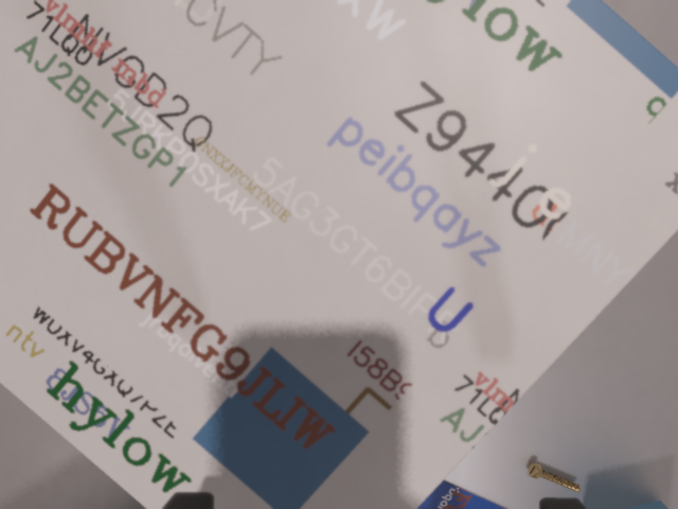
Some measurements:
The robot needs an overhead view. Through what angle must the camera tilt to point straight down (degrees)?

16°

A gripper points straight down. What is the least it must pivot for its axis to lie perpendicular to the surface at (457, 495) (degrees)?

0°

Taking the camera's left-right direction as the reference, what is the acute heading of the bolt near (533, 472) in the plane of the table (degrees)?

28°

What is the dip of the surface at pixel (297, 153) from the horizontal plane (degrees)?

17°

